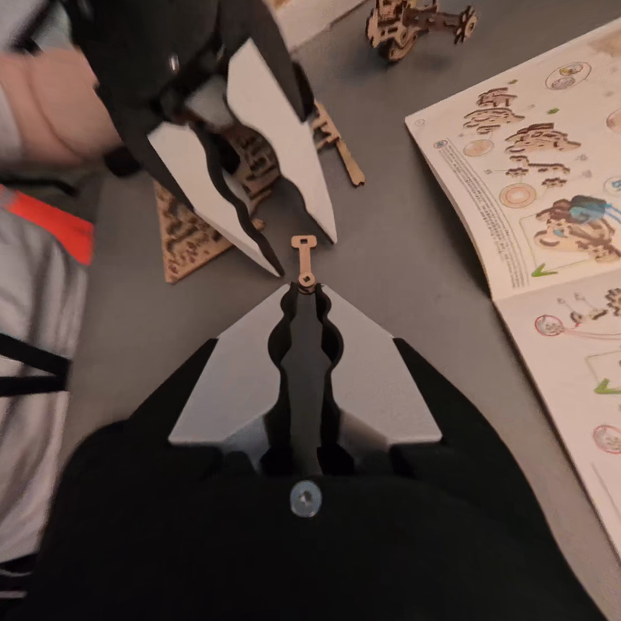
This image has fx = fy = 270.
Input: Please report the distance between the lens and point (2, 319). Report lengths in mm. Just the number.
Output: 234
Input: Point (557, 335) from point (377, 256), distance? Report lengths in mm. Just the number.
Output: 96
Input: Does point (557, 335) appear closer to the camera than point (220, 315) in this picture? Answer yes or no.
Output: yes
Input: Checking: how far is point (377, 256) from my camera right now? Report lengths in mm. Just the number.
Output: 172
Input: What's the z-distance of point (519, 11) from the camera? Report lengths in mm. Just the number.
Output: 192
